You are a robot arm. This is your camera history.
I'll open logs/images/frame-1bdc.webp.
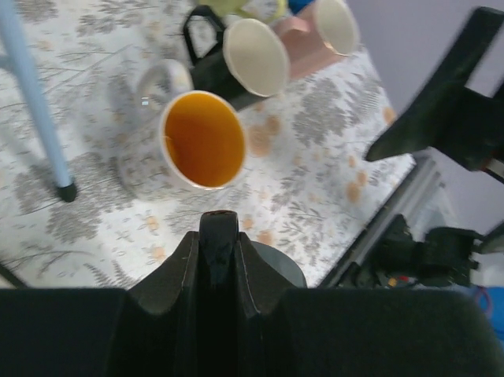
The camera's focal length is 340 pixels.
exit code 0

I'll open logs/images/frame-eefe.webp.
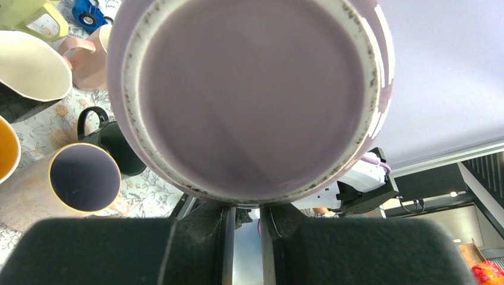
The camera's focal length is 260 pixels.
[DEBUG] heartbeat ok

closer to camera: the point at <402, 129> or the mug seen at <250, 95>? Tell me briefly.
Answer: The mug seen at <250, 95>, by the look of it.
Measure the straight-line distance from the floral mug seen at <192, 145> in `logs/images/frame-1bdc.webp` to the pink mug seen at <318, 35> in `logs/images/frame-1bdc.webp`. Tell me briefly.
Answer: Close to 21.1cm.
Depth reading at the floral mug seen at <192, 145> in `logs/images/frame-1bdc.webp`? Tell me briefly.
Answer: Around 36.7cm.
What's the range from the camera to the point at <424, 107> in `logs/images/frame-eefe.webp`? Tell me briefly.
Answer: I'd estimate 71.3cm.
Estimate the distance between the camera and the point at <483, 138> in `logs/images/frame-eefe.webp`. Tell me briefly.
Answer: Maybe 73.7cm.
